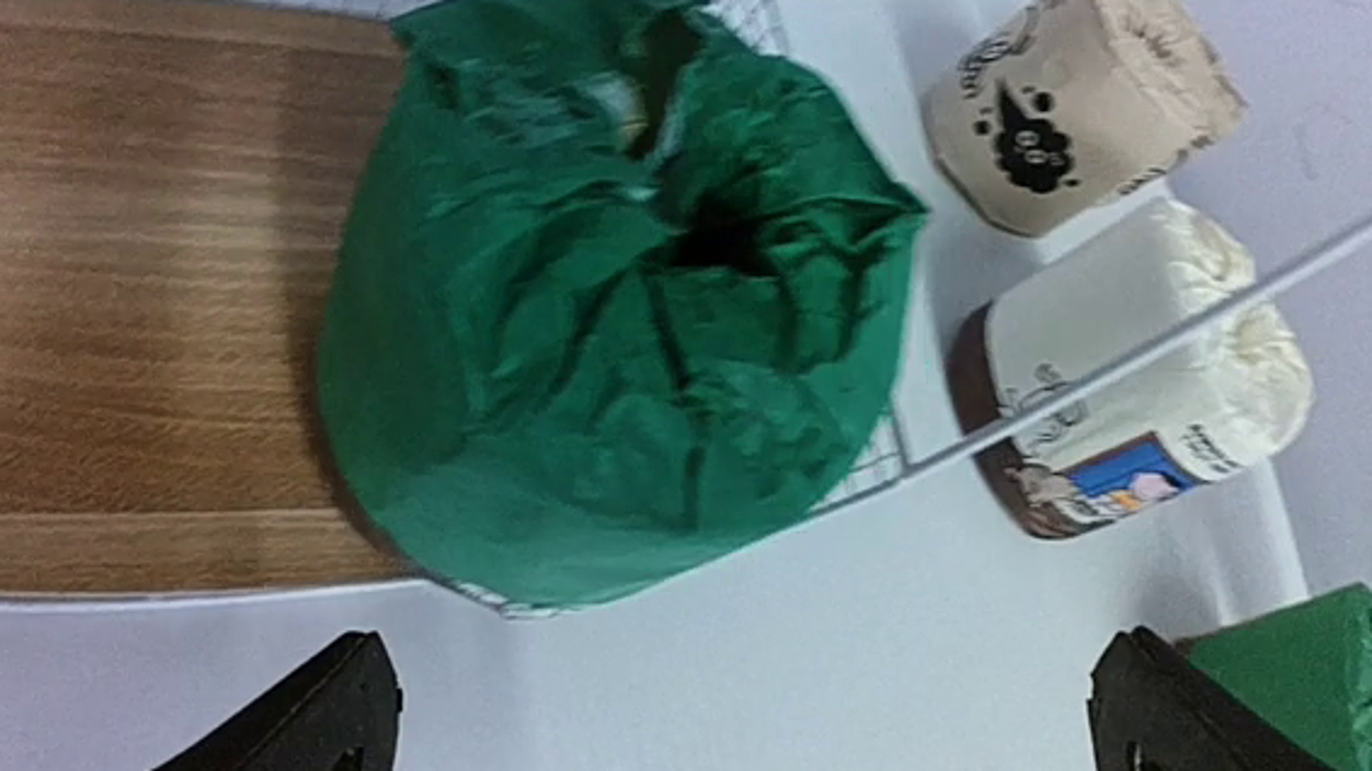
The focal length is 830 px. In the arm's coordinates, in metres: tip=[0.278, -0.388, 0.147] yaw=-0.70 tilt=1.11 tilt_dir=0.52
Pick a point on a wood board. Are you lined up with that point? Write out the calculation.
Wood board: at (185, 136)
Spot straight below the gripper: (446, 695)
Gap right in the picture: about -0.113 m
Gap up in the picture: about 0.139 m
Picture right, in the arm's axes = (cos(yaw), sin(yaw)) = (cos(-0.70), sin(-0.70)) = (0.765, -0.644)
Picture up, in the arm's axes = (-sin(yaw), cos(yaw)) = (0.644, 0.765)
Move = gap right * picture right + gap up * picture up = -0.113 * (0.765, -0.644) + 0.139 * (0.644, 0.765) = (0.003, 0.179) m
Target = tip + move = (0.278, -0.388) + (0.003, 0.179) = (0.281, -0.209) m
Length of the move = sqrt(0.003^2 + 0.179^2) = 0.179 m
Lined up (within 0.02 m)? 0.179 >= 0.02, so no
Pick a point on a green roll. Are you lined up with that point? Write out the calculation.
Green roll: at (1317, 667)
Spot straight below the gripper: (446, 695)
Gap right in the picture: about 0.326 m
Gap up in the picture: about -0.008 m (measured parallel to the ground, though from here the point appears above the landing spot)
Picture right, in the arm's axes = (cos(yaw), sin(yaw)) = (cos(-0.70), sin(-0.70)) = (0.765, -0.644)
Picture up, in the arm's axes = (-sin(yaw), cos(yaw)) = (0.644, 0.765)
Move = gap right * picture right + gap up * picture up = 0.326 * (0.765, -0.644) + (-0.008) * (0.644, 0.765) = (0.244, -0.216) m
Target = tip + move = (0.278, -0.388) + (0.244, -0.216) = (0.522, -0.604) m
Length of the move = sqrt(0.244^2 + (-0.216)^2) = 0.326 m
Lined up (within 0.02 m)? 0.326 >= 0.02, so no
